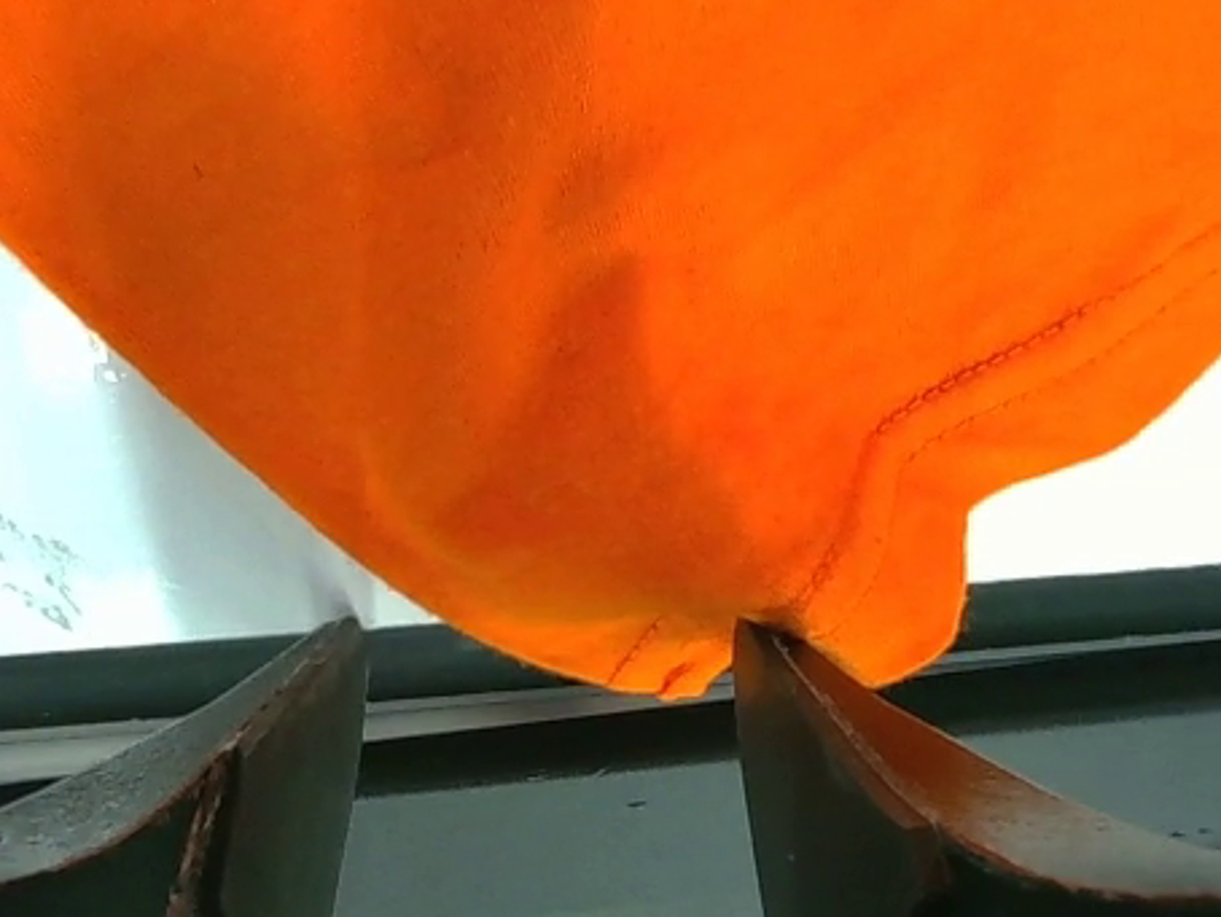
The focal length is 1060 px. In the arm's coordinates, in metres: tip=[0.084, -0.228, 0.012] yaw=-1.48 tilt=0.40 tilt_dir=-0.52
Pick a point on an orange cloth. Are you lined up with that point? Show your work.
Orange cloth: pixel (630, 240)
Spot straight below the gripper: (541, 647)
Offset right in the picture ≈ 0.011 m
Offset up in the picture ≈ 0.057 m
Picture right, in the arm's axes = (cos(yaw), sin(yaw)) = (cos(-1.48), sin(-1.48)) = (0.091, -0.996)
Picture up, in the arm's axes = (-sin(yaw), cos(yaw)) = (0.996, 0.091)
Move = offset right * picture right + offset up * picture up = 0.011 * (0.091, -0.996) + 0.057 * (0.996, 0.091) = (0.058, -0.006) m
Goal = tip + move = (0.084, -0.228) + (0.058, -0.006) = (0.142, -0.234) m
Distance to move = sqrt(0.058^2 + (-0.006)^2) = 0.058 m
Lined up (within 0.02 m)? 0.058 >= 0.02, so no
